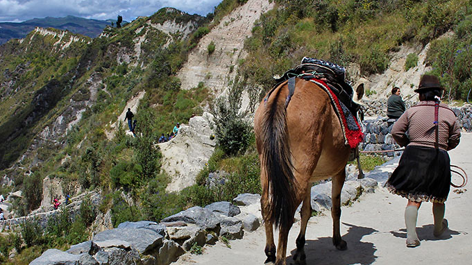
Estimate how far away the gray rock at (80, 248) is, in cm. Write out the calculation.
Endpoints: (69, 248), (98, 249)
Physical size ≈ 31.5 cm
Size in pixels = sqrt((98 - 69)^2 + (249 - 248)^2) = 29 px
Focal length ≈ 410 px
Depth = focal length * physical size / size in pixels = 410 * 31.5 / 29 = 445.3 cm
